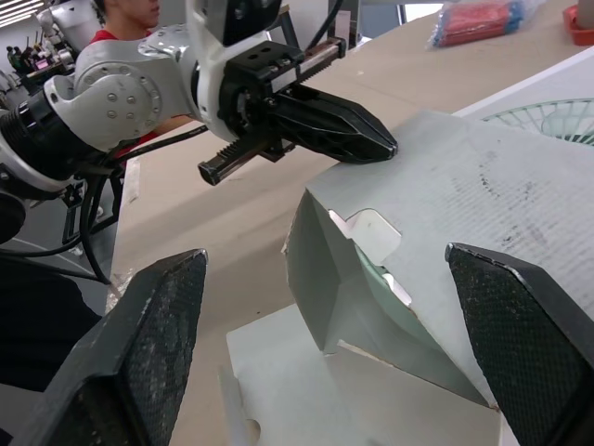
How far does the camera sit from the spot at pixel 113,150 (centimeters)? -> 27.6 cm
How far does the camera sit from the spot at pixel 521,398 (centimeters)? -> 7.0 cm
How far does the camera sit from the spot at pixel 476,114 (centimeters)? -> 20.6 cm
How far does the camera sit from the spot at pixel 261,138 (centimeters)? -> 21.7 cm
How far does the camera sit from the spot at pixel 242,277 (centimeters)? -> 29.8 cm
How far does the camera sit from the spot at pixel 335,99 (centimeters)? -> 19.6 cm
